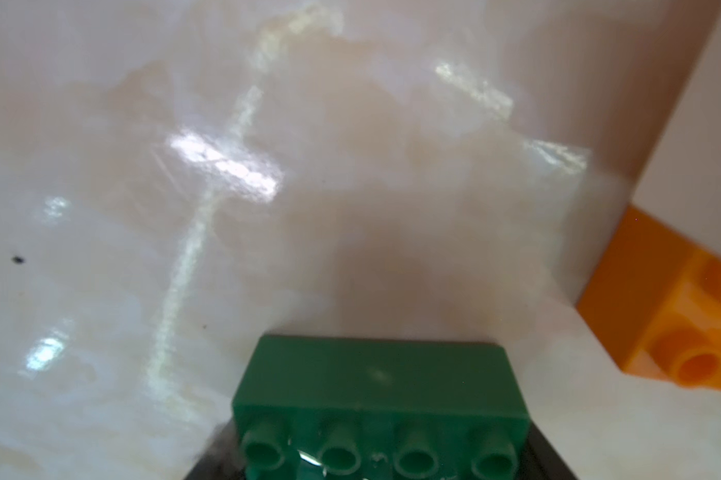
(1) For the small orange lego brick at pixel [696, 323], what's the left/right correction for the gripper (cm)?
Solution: right 5.6 cm
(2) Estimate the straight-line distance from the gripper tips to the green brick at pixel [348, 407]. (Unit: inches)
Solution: 1.1 in
